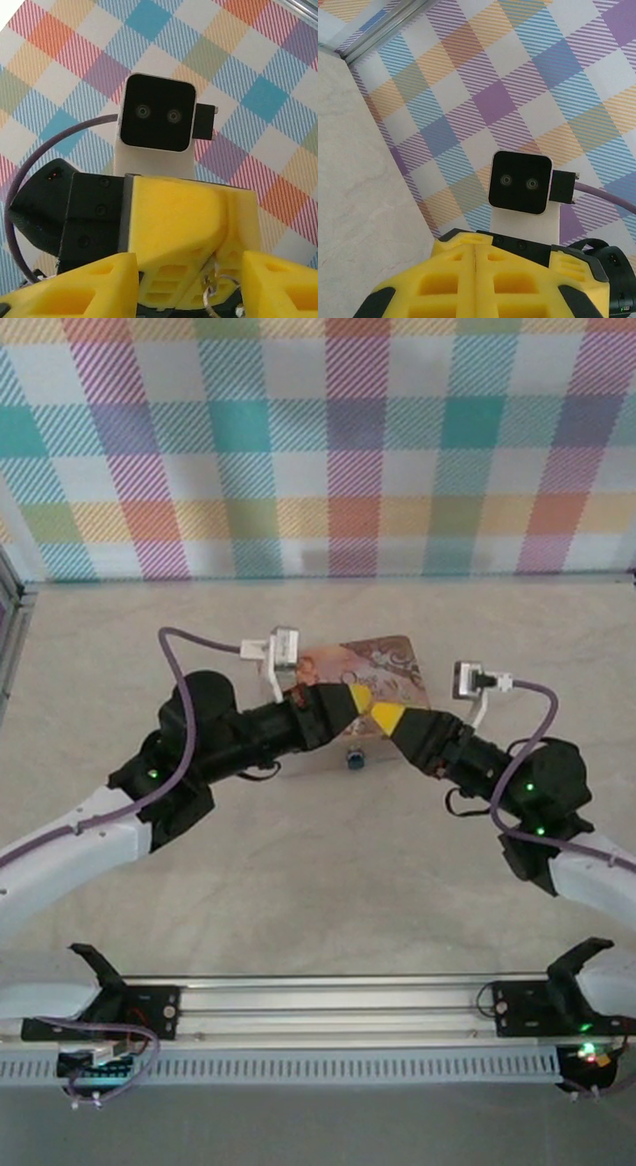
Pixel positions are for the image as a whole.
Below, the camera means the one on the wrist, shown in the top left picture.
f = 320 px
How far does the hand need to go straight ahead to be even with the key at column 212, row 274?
0.3 in
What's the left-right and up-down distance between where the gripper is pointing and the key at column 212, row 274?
right by 0.3 in / down by 0.5 in
